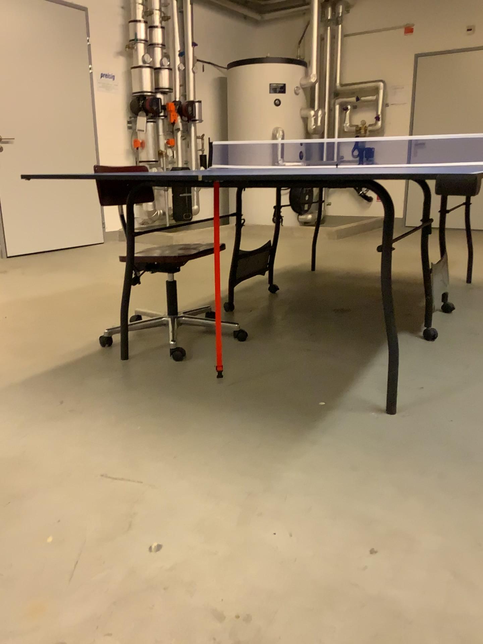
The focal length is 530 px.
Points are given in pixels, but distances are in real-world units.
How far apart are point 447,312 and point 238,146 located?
1.44 metres

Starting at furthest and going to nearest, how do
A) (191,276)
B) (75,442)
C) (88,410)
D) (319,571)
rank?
(191,276)
(88,410)
(75,442)
(319,571)

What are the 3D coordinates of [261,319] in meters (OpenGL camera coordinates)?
(0.11, -0.02, -2.78)

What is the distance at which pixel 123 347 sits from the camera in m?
2.26

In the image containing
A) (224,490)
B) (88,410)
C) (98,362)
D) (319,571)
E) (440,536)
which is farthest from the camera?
(98,362)

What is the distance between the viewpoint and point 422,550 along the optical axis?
1.10 meters

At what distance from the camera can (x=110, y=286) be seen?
3.56m

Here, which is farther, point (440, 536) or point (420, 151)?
point (420, 151)

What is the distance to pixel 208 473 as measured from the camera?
4.58 feet

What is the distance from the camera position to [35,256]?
4.80m

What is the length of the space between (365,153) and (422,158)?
0.28m

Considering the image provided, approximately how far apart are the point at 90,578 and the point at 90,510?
0.72 ft

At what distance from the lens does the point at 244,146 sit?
301 cm

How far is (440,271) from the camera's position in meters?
2.81

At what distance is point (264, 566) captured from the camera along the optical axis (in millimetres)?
1065

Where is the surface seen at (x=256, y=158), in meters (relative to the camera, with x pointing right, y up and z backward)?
(0.09, 0.85, -2.91)

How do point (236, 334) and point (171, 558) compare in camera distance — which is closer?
point (171, 558)

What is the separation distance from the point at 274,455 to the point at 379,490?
1.00ft

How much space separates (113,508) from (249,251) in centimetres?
208

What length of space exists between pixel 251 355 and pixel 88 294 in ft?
4.98

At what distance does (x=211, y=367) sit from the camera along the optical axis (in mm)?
2098

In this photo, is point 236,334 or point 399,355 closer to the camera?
point 399,355

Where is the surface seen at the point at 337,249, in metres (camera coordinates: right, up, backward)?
(0.86, 0.58, -4.74)
